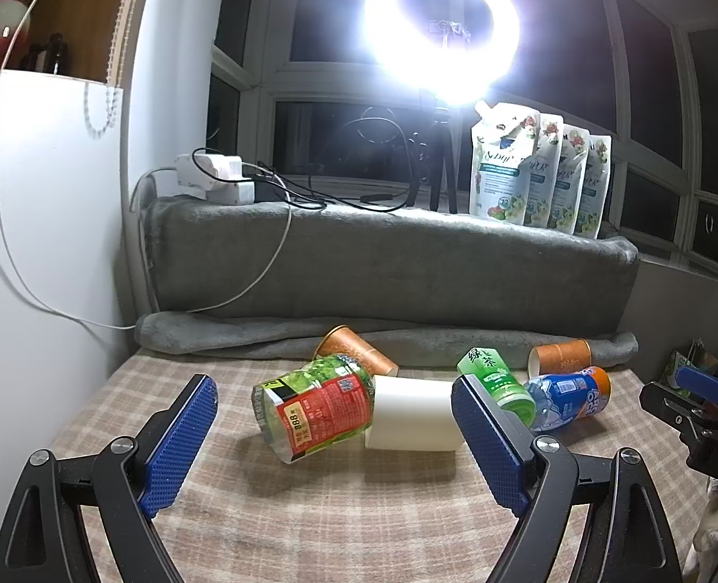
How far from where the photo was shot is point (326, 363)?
292 millimetres

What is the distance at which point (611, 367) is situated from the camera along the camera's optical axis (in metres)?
0.434

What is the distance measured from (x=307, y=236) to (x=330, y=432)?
0.249m

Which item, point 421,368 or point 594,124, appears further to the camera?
point 594,124

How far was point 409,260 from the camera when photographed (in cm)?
42.9

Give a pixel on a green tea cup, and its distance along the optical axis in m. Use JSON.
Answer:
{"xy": [494, 378], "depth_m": 0.325}

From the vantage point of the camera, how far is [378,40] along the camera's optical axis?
1.307 feet

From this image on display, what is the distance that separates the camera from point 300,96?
38.72 inches

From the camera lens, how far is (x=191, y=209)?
399mm

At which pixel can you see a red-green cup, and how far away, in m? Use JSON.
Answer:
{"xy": [317, 415], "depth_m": 0.251}

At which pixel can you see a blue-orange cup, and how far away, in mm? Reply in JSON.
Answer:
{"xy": [569, 397], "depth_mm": 294}

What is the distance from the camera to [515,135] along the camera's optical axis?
0.476 metres

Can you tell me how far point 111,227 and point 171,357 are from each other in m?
0.213

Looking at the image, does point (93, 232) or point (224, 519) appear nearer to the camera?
point (224, 519)

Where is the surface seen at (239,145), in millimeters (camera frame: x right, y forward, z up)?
(-402, 982, 500)

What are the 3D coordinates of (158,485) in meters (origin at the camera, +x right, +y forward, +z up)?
(-0.049, 0.059, -0.049)

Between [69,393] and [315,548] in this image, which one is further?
[69,393]

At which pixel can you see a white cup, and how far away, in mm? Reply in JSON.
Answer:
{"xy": [412, 414], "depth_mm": 270}

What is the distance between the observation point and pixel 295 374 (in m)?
0.278

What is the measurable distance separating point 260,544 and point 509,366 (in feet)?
1.287

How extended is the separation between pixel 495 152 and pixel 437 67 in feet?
0.581
